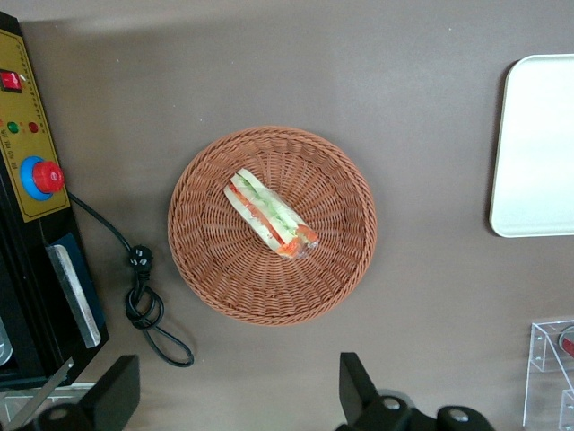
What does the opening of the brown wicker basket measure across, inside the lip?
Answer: ~27.6 centimetres
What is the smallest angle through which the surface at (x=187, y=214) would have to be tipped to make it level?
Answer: ~61 deg
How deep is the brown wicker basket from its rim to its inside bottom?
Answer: ~4.2 centimetres
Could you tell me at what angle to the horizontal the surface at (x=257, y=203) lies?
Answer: ~51 deg
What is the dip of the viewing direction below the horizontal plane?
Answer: ~77 deg
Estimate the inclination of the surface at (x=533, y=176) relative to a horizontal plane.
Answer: ~0 deg
